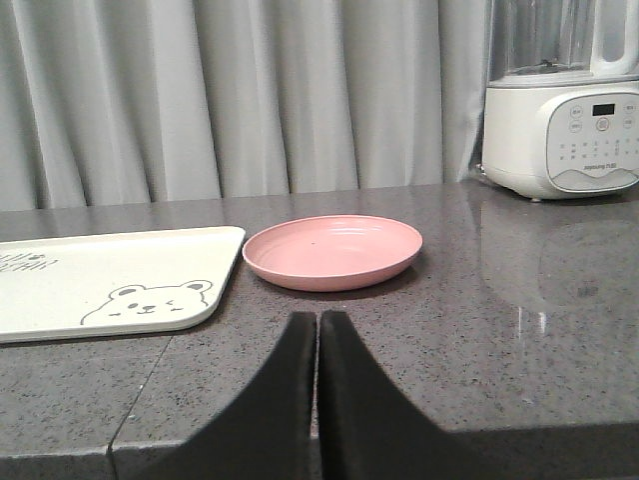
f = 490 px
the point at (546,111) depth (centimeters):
67.5
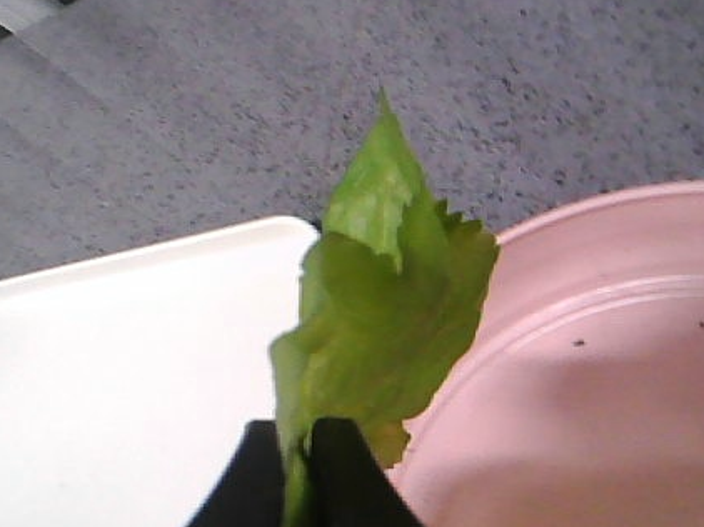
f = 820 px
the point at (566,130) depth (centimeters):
29.1
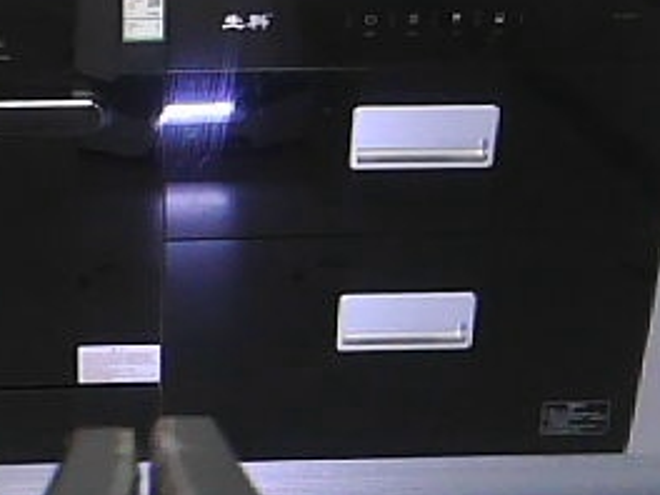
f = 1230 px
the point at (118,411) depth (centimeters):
150.8
